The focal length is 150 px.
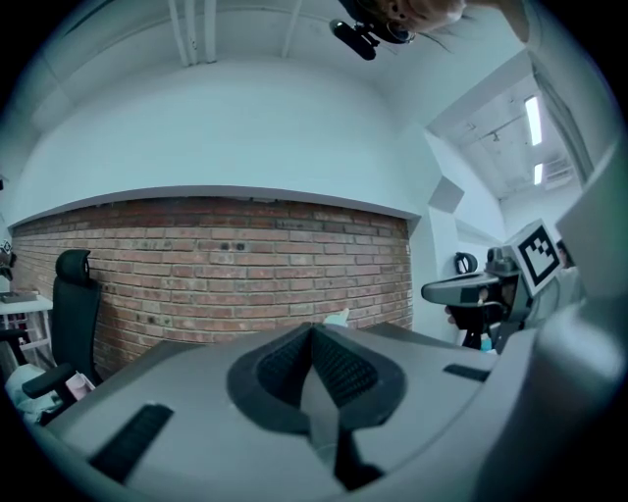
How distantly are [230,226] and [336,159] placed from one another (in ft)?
2.034

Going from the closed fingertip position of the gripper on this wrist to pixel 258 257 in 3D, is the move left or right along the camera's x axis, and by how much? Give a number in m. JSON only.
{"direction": "left", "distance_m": 0.255}

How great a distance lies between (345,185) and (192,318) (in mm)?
940

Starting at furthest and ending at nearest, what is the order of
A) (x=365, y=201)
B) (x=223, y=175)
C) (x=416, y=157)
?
1. (x=416, y=157)
2. (x=365, y=201)
3. (x=223, y=175)

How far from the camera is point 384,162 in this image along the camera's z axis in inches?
31.64

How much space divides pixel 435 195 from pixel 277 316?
3.822 ft

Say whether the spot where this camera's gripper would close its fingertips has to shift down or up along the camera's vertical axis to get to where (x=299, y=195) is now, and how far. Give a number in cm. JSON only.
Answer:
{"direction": "up", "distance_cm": 29.6}

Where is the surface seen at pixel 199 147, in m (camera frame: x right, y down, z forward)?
(-0.514, -0.464, 0.492)

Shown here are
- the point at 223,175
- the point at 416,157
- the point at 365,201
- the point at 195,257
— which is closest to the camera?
the point at 223,175

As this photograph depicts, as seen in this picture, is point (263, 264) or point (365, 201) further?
point (365, 201)

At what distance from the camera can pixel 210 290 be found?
0.560 m

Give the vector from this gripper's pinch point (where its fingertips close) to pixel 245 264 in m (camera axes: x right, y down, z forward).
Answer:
(-0.308, 0.012, 0.515)

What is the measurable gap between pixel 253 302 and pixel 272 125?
0.877 metres

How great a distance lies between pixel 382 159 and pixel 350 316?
3.159 ft

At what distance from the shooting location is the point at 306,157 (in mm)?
636

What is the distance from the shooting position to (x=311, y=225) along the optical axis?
747mm

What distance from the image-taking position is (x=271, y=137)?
1.966 ft

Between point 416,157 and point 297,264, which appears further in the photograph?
point 416,157

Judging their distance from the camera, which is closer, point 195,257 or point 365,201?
point 195,257

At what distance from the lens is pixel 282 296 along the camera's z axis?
650mm

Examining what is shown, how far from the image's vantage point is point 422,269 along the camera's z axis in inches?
33.21

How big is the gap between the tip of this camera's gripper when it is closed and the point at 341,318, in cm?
37.4

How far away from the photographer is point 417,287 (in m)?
0.868

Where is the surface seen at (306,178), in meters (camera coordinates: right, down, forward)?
(-0.028, -0.315, 0.619)

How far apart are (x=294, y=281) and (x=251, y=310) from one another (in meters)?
0.234

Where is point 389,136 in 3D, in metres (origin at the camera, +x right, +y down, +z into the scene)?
(0.577, -0.859, 0.887)

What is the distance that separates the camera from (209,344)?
0.509 m
